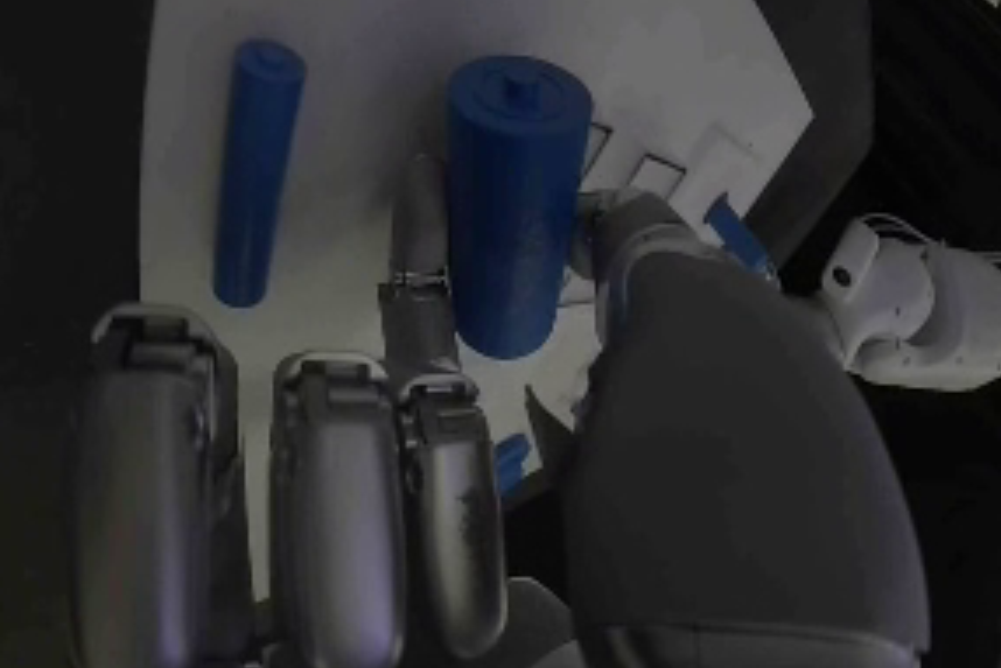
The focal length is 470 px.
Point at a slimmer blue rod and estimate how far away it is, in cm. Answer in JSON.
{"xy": [257, 169], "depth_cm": 8.4}
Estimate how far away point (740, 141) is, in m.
0.248
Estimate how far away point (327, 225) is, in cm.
12.4
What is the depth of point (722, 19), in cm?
16.7
